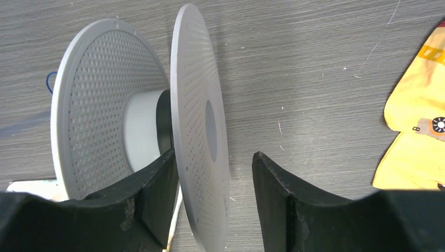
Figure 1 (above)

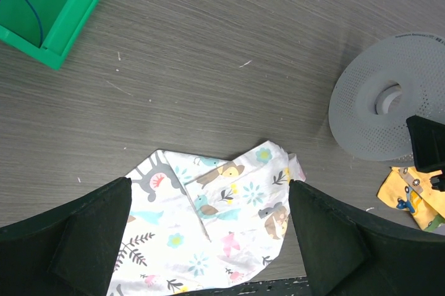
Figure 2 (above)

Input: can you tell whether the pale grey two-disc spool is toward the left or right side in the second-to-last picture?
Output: left
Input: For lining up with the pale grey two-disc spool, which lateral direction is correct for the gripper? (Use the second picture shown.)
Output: right
